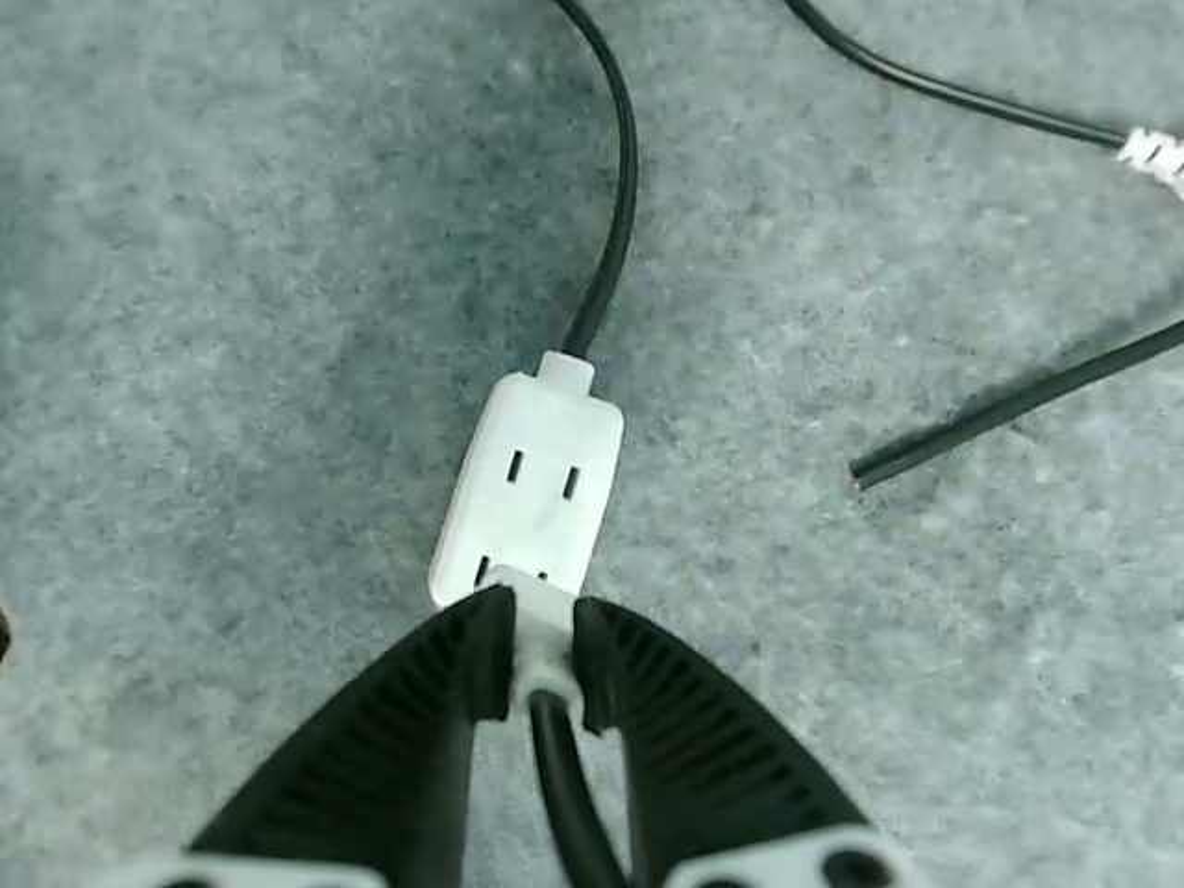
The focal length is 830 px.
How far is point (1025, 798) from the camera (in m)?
0.191
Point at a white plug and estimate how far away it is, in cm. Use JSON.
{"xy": [539, 648], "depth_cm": 12.3}
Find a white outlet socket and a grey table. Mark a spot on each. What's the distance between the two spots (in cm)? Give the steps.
White outlet socket: at (531, 478), depth ~ 16.5 cm
Grey table: at (224, 278), depth ~ 18.1 cm
Offset in the image plane ~ 8.0 cm
Depth offset = 18.1 - 16.5 = 1.6 cm
Straight-line distance = sqrt(offset in the image plane**2 + depth offset**2) = sqrt(8.0**2 + 1.6**2) = 8.2 cm
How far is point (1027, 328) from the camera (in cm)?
19.7
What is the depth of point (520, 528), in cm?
16.4
